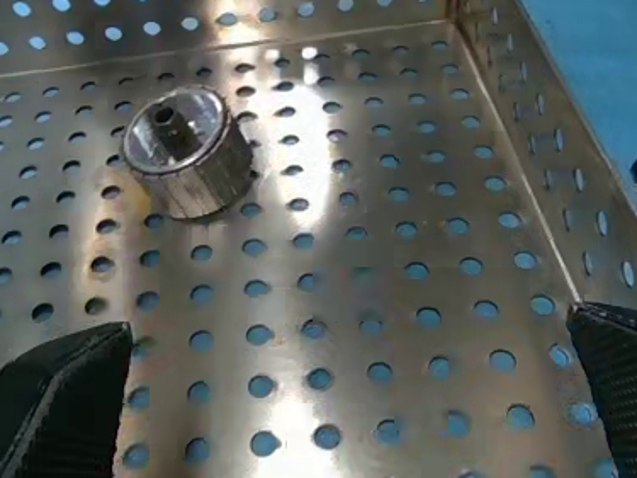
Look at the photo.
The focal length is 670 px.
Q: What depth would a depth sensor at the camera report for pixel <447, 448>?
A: 14.9 cm
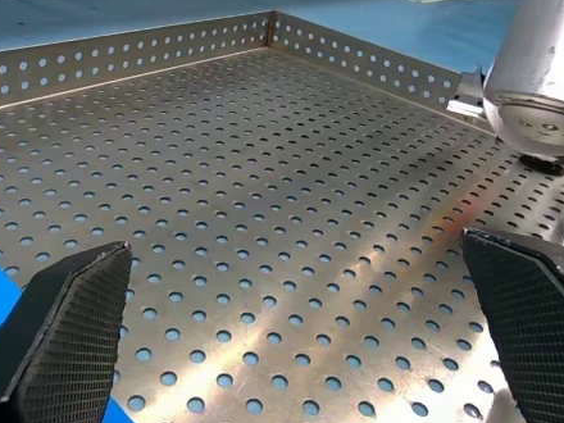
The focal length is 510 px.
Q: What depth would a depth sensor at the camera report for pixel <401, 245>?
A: 28.1 cm
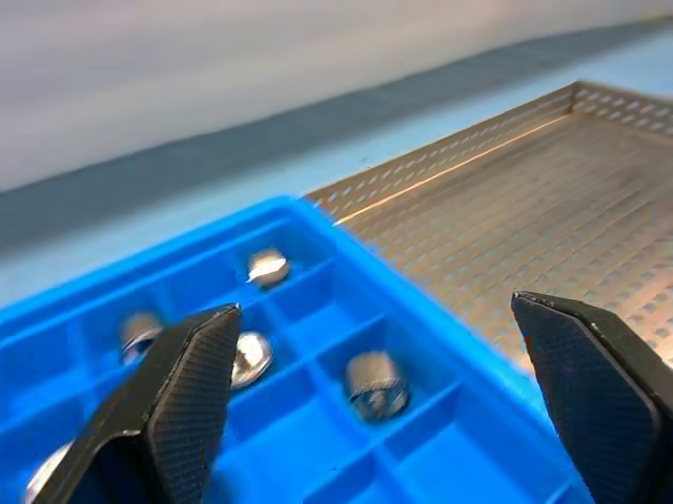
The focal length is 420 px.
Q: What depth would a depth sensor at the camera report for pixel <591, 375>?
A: 7.3 cm
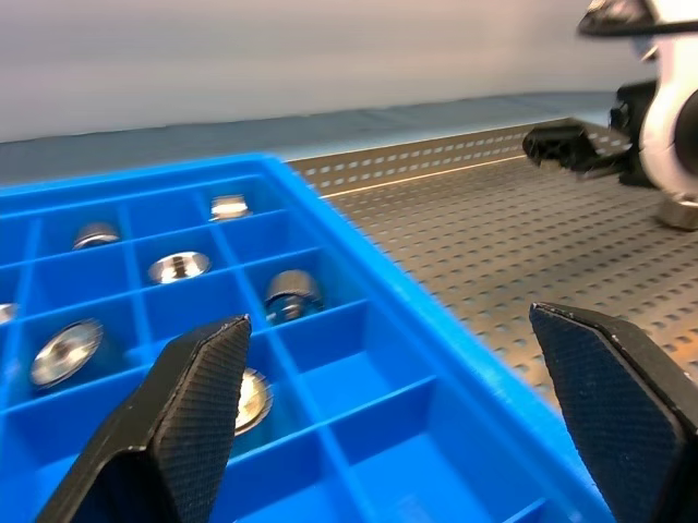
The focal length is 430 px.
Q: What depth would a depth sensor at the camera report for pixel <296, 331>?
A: 20.1 cm
